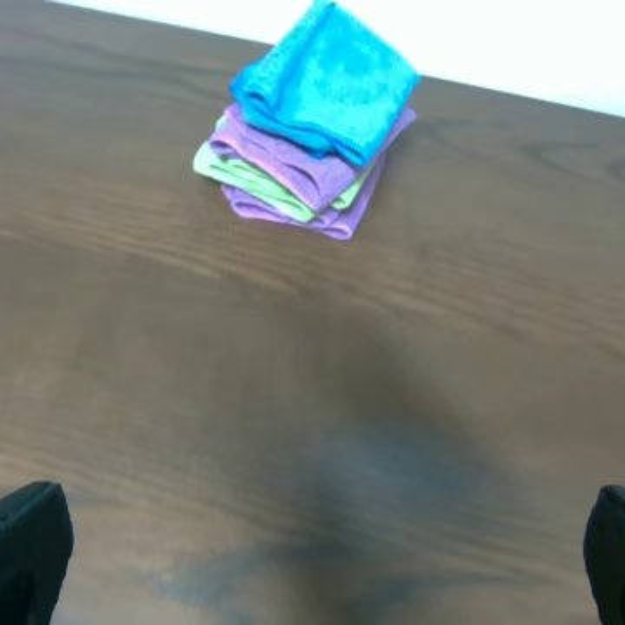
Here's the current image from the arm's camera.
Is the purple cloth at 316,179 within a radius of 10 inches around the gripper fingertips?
Nope.
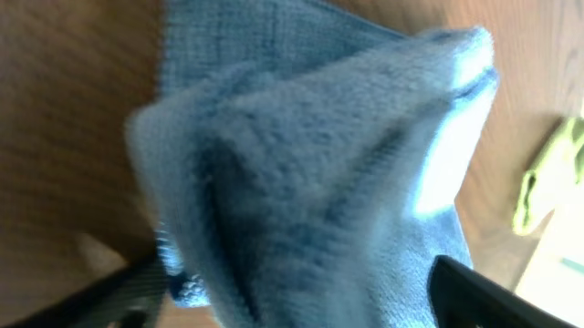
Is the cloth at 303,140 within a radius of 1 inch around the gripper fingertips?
Nope.
